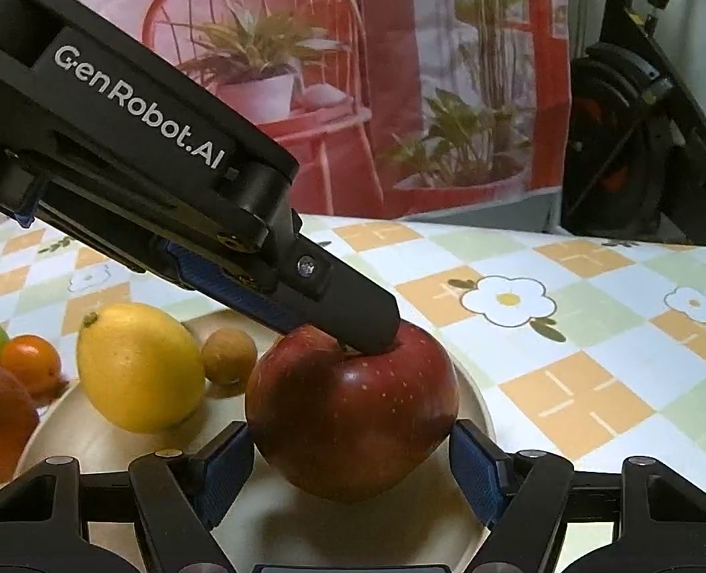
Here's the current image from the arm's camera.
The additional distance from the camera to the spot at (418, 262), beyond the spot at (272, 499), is 6 inches.
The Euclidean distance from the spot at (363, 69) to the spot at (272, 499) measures 34 inches.
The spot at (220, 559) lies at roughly 2 inches from the camera.
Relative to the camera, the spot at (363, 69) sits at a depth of 35 inches.
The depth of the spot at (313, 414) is 5 inches.
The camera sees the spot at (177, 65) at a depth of 31 inches.
